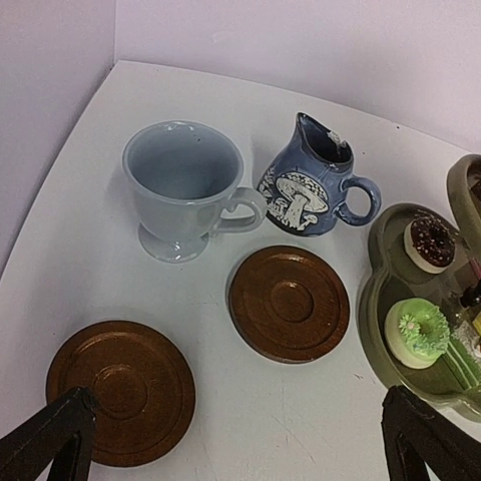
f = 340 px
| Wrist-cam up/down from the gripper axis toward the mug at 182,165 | Up |
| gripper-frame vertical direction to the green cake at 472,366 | Down |
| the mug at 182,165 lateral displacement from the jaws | Left 4.8 cm |
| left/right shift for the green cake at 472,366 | Right 22.5 cm |
